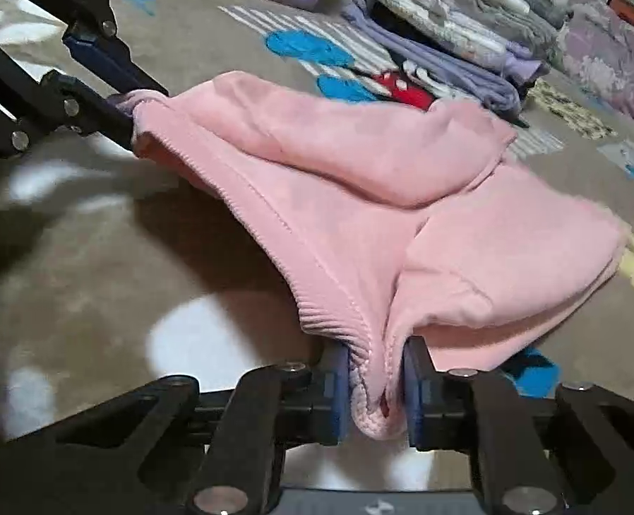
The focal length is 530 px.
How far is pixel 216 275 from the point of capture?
221 millimetres

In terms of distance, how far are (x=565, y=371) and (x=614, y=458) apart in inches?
8.21

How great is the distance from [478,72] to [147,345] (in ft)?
1.824

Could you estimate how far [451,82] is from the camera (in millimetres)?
611

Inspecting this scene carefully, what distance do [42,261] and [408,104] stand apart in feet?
1.194

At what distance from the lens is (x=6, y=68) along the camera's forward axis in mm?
156

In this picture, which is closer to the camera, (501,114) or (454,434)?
(454,434)

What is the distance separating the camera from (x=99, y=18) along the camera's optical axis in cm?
19.8

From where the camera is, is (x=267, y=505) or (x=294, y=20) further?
(x=294, y=20)

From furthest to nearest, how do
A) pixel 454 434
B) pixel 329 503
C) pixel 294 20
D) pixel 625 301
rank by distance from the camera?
pixel 294 20
pixel 625 301
pixel 454 434
pixel 329 503

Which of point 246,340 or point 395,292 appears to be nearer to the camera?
point 395,292

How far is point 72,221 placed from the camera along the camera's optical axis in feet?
0.696

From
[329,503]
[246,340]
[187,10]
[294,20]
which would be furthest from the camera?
[294,20]

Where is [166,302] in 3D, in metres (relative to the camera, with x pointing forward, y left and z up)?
(0.201, 0.059, -0.018)

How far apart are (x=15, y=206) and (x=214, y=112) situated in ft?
0.322

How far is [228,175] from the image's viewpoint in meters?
0.168

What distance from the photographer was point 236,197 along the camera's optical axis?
162 mm

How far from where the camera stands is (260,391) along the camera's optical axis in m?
0.091

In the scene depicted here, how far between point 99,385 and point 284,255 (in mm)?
79

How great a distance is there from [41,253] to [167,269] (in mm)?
54

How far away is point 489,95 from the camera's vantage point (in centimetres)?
58.2

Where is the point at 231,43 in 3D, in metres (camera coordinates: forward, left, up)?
(0.414, 0.075, 0.178)

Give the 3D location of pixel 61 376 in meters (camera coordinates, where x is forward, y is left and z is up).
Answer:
(0.160, 0.087, -0.041)
